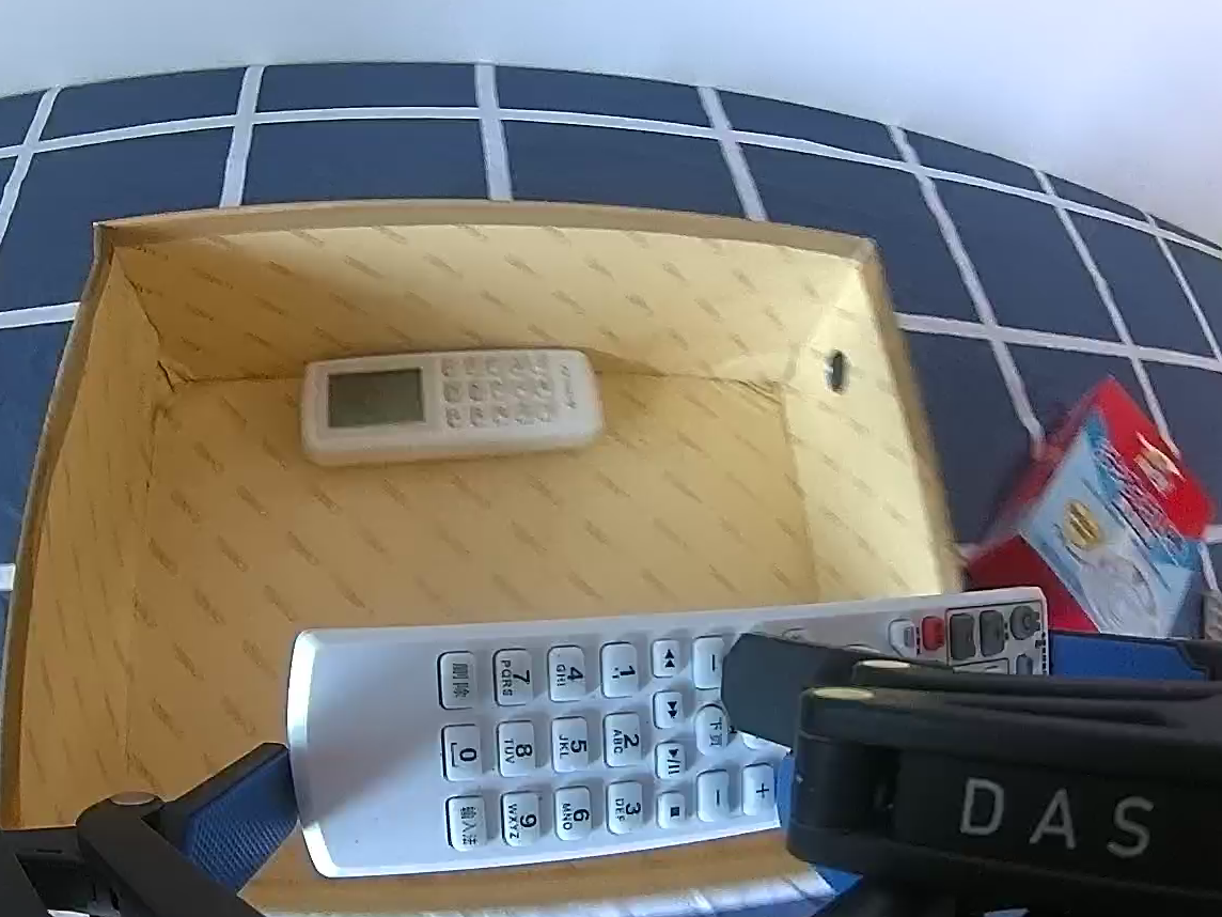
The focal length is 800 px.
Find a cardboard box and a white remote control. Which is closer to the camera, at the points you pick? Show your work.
Cardboard box: at (187, 541), depth ≈ 32.2 cm
White remote control: at (442, 748), depth ≈ 13.3 cm
Depths: 13.3 < 32.2
Closer to the camera: white remote control
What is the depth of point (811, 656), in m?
0.11
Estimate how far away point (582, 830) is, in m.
0.13
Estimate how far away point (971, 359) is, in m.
0.42
